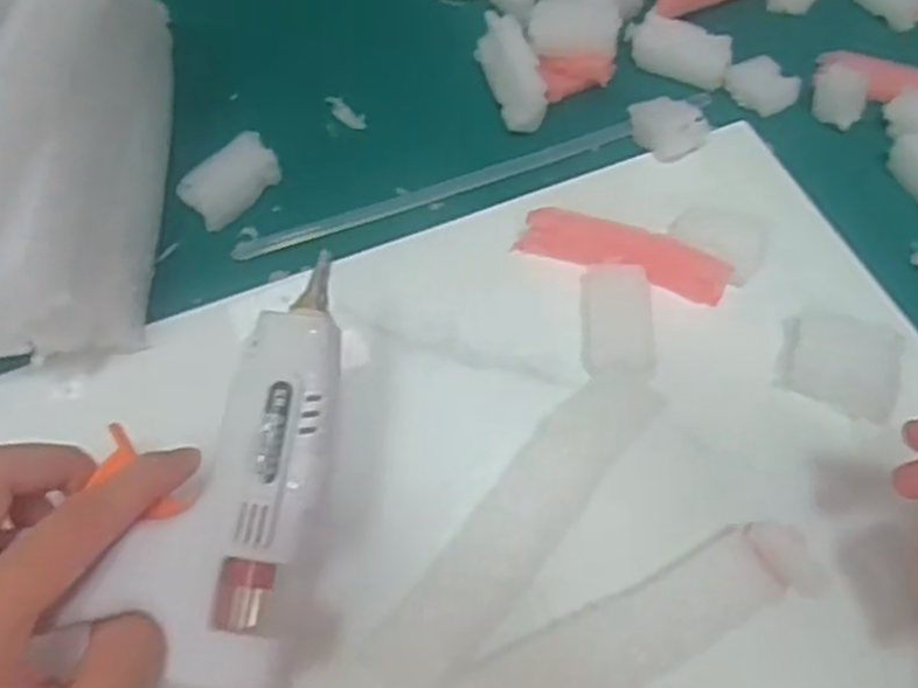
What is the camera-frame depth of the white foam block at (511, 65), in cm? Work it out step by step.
Opposite edges: (485, 13), (537, 129)
True size across the view ≈ 6.9 cm
Size in pixels = √((537 - 485)² + (129 - 13)²) = 127 px
Focal length ≈ 870 px
Distance from the camera = focal length × true size / size in pixels = 870 × 6.9 / 127 = 47.3 cm
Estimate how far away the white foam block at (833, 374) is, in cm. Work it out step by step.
Opposite edges: (779, 355), (900, 385)
True size across the view ≈ 5.4 cm
Size in pixels = √((900 - 779)² + (385 - 355)²) = 125 px
Distance from the camera = focal length × true size / size in pixels = 870 × 5.4 / 125 = 37.6 cm
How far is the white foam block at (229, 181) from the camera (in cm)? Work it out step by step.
Opposite edges: (194, 210), (269, 147)
True size across the view ≈ 4.9 cm
Size in pixels = √((269 - 194)² + (210 - 147)²) = 98 px
Distance from the camera = focal length × true size / size in pixels = 870 × 4.9 / 98 = 43.5 cm
